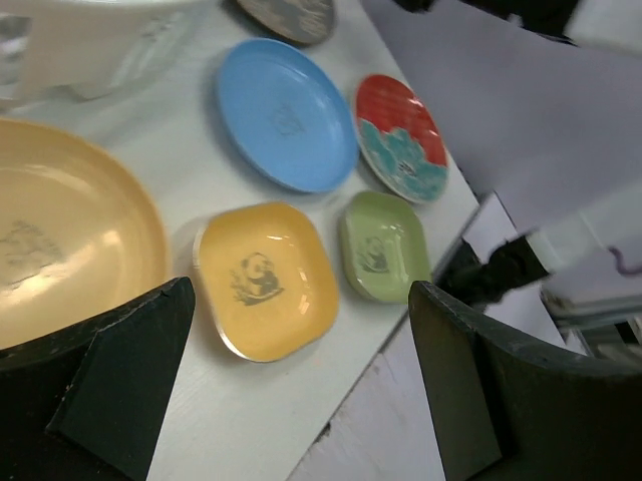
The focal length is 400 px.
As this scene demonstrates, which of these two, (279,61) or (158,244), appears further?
(279,61)

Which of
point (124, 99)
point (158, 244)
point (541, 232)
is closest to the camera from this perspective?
point (158, 244)

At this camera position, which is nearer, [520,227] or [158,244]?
[158,244]

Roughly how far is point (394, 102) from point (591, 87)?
1.023 ft

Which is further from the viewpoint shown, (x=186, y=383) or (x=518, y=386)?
(x=186, y=383)

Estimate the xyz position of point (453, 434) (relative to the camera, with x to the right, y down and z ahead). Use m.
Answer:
(0.036, 0.049, 0.101)

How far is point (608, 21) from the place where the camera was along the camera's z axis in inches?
15.77

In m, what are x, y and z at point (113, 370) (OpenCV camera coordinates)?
(-0.048, 0.030, 0.094)

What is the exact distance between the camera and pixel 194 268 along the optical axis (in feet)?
1.09

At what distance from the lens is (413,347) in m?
0.52

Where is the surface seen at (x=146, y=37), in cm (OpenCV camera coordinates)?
(-12.4, -15.4, 29.0)

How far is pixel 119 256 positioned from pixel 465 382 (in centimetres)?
30.2

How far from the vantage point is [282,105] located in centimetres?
48.8

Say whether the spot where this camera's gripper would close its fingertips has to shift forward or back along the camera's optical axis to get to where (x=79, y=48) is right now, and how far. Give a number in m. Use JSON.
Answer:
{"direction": "forward", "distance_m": 0.105}

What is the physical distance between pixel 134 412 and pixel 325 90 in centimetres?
49.8

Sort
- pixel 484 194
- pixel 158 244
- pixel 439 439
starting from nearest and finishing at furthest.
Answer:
pixel 439 439 → pixel 158 244 → pixel 484 194

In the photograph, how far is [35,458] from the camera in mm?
71

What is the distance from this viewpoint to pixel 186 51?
1.401 feet

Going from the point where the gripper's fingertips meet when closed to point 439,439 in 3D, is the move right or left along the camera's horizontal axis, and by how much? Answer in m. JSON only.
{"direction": "right", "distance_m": 0.042}

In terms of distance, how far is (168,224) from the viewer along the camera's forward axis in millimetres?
361

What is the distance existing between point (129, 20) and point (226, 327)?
25.0cm

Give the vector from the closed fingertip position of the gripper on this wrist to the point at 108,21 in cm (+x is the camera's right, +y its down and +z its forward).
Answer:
(-11.9, -15.2, 8.7)

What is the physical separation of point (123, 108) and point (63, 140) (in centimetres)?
7.9

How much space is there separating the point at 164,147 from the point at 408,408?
40.9 centimetres

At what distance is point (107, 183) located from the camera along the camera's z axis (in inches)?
12.78

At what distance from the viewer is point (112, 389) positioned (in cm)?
9.3

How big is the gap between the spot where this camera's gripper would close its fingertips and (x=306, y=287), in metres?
0.28
